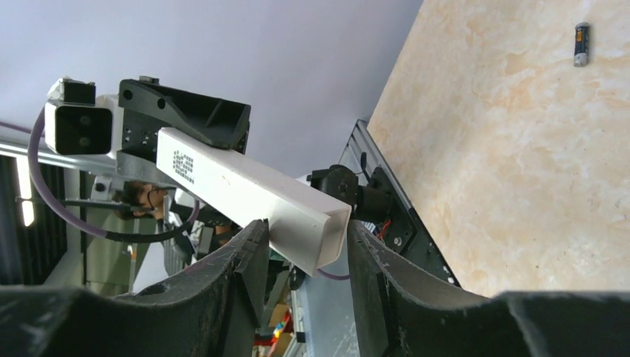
**Looking at this photo, what's the depth of the point at (453, 203), in centimetres?**
The point at (453, 203) sits about 43.6 cm away.

**Find out if the point at (36, 236) is farther than 140 cm from the camera**
Yes.

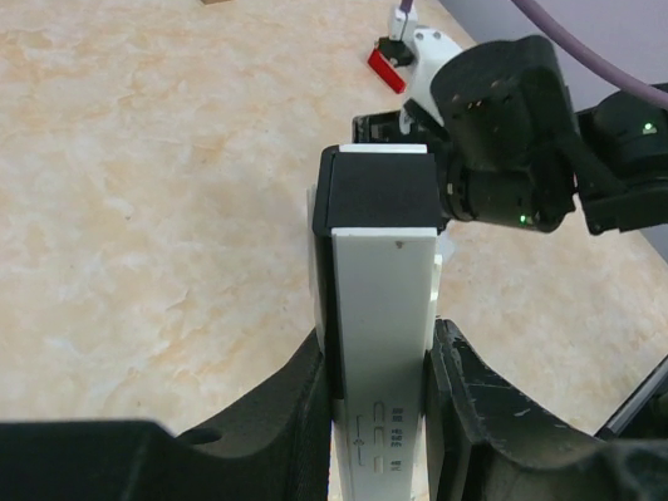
**Looking at this photo, what's the depth of the point at (111, 235), in centimetres?**
The point at (111, 235) sits about 47.3 cm away.

**Find out if the point at (38, 340) is farther than 60 cm from the camera**
No.

